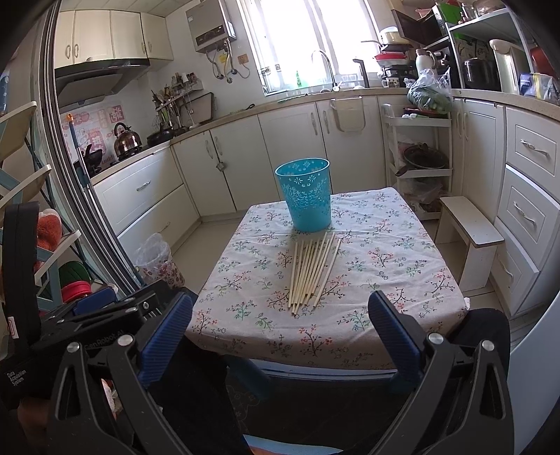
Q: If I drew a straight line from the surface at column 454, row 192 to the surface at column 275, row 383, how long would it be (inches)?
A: 48.9 inches
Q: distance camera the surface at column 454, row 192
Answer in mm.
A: 879 millimeters
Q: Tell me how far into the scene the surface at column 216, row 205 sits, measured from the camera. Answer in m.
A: 1.636 meters
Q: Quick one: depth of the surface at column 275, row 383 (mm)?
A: 593 millimeters
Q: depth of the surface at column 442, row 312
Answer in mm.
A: 241 millimeters
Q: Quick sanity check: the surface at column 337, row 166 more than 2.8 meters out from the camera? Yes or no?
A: No
